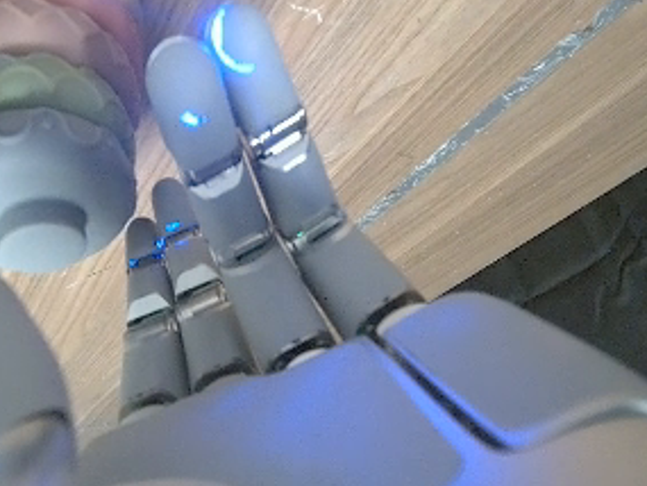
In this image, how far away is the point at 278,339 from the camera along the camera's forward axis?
9.9cm

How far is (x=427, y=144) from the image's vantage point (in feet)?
1.179

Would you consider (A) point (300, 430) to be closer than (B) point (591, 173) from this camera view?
Yes

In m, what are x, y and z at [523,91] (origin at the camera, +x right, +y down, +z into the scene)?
(0.116, -0.084, 0.350)

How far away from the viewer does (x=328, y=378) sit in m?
0.075

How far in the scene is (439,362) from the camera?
0.251 ft

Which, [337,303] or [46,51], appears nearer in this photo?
[337,303]

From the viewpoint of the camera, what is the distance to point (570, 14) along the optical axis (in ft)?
1.010

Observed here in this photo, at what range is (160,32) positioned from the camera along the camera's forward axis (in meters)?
0.203

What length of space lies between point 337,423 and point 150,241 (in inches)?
3.58

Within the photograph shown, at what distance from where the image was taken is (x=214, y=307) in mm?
119

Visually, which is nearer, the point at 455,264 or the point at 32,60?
the point at 32,60

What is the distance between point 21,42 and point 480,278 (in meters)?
0.570

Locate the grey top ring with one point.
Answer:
(35, 196)

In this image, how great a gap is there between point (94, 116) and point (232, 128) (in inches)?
1.77

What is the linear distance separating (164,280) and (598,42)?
305mm

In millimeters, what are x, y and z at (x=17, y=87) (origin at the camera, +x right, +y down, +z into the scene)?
(-76, -36, 114)

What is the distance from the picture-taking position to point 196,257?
0.427 ft
